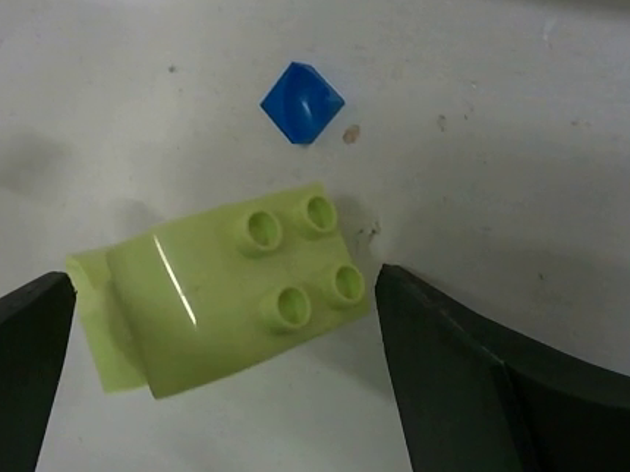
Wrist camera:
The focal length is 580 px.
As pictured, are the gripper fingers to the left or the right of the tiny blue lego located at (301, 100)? left
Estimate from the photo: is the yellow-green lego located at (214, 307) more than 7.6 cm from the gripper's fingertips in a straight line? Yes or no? No.
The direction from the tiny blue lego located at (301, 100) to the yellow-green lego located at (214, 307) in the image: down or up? down
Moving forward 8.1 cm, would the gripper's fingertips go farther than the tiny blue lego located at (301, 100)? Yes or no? Yes.
